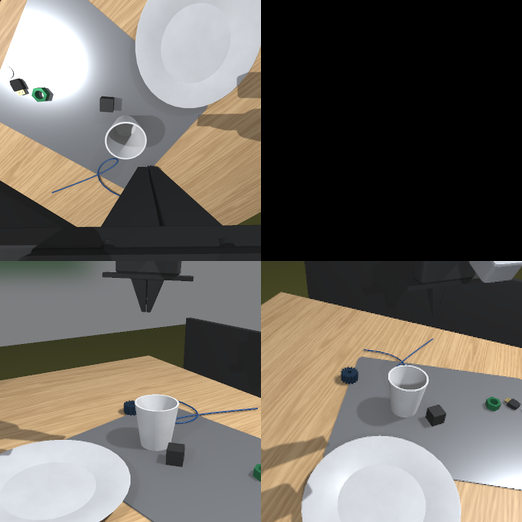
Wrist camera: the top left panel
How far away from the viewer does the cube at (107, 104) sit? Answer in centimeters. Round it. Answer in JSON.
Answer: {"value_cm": 28}
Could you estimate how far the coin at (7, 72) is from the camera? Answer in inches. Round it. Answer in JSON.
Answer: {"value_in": 11}
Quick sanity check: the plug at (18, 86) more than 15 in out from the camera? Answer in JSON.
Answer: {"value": false}
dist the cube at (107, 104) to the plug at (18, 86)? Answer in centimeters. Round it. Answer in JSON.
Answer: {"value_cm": 17}
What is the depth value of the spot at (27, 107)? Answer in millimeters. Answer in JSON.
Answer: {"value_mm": 304}
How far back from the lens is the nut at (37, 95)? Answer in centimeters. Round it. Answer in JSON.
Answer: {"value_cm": 29}
